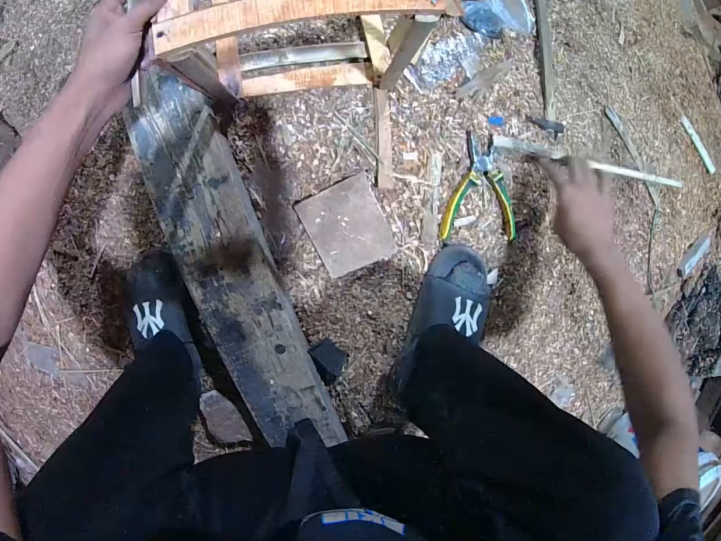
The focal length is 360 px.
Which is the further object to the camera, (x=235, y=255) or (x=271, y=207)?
(x=271, y=207)

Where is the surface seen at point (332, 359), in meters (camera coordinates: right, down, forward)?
(-0.043, 0.139, 0.545)

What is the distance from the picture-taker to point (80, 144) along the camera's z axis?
0.661ft

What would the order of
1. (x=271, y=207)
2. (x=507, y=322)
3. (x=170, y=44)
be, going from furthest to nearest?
(x=507, y=322) > (x=271, y=207) > (x=170, y=44)

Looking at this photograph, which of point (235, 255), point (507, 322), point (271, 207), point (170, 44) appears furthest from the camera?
point (507, 322)

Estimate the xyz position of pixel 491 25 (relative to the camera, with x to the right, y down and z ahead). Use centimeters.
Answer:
(21.7, -37.5, 43.3)

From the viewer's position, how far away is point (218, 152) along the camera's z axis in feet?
1.312

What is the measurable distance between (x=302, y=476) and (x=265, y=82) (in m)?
0.509

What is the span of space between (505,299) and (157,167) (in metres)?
0.578

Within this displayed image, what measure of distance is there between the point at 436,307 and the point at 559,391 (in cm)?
41.9

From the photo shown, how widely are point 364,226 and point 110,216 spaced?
389 mm

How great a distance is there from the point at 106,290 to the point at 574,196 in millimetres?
702

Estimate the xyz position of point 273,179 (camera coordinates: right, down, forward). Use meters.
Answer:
(-0.118, -0.127, 0.478)

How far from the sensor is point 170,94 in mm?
365

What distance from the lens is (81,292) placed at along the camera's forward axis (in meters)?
0.465

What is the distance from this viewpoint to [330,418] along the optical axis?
0.520 m

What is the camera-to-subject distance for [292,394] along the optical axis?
497 millimetres

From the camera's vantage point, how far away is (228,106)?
0.428 metres

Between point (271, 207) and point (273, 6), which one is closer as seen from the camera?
point (273, 6)

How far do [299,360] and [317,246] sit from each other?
0.161m

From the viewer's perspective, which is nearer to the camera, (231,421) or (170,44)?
(170,44)

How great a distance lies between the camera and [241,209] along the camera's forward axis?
0.422 meters

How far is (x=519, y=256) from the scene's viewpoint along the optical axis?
0.567 m
